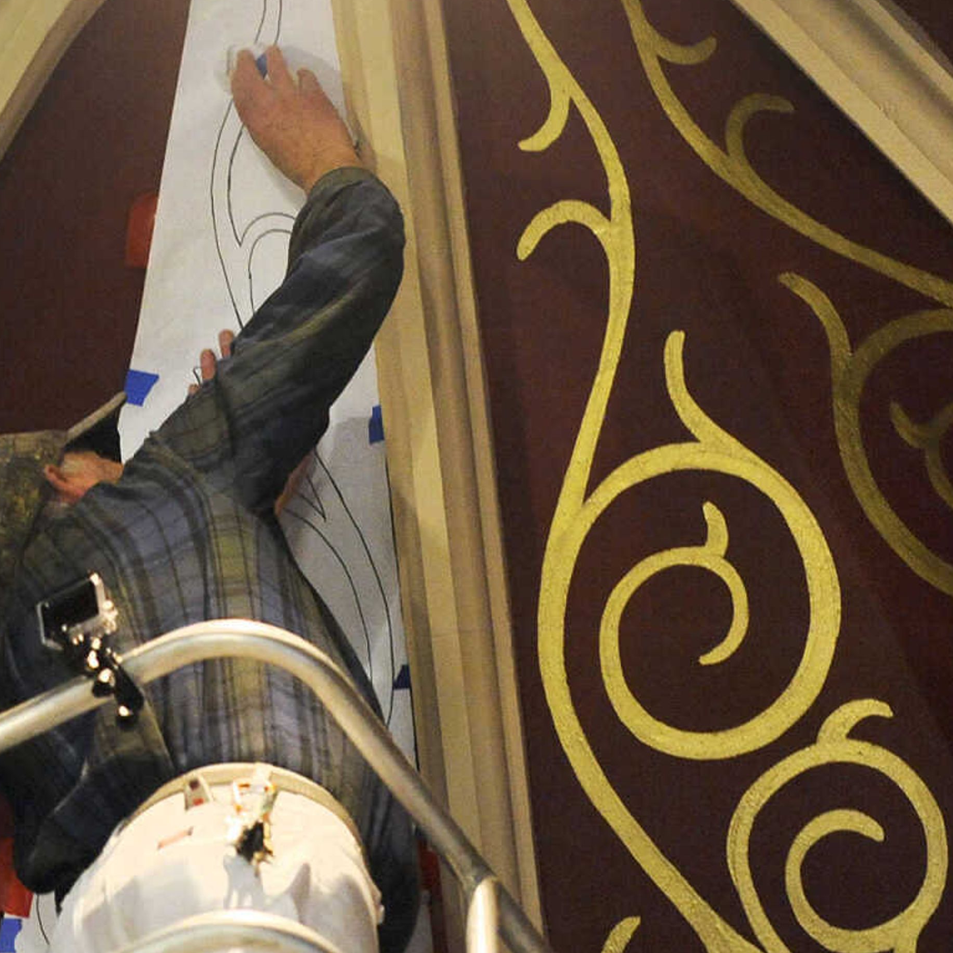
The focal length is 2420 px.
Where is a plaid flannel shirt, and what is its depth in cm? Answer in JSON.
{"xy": [211, 573], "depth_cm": 234.5}
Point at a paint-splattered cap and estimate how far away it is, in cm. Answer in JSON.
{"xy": [7, 501], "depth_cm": 251.5}
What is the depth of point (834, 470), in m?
2.474
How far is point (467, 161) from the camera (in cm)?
267.5
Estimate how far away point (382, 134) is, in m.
2.704
